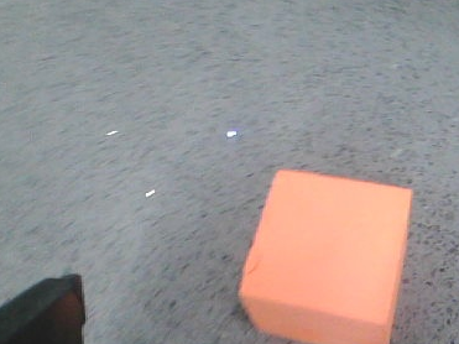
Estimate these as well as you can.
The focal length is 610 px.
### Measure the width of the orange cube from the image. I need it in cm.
6.2

